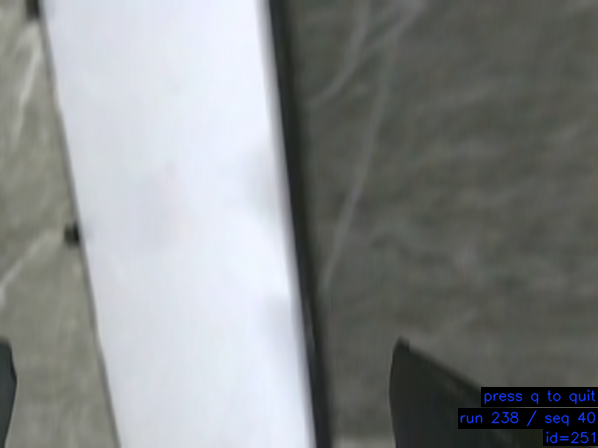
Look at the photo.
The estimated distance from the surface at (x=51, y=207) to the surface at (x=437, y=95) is 284 millimeters.
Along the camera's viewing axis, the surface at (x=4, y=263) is 509 millimeters out.
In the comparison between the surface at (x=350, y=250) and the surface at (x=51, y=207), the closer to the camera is the surface at (x=350, y=250).
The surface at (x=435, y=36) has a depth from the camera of 357 millimeters.
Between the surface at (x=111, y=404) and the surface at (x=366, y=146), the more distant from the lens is the surface at (x=111, y=404).
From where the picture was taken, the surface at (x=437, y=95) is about 360 millimeters away.
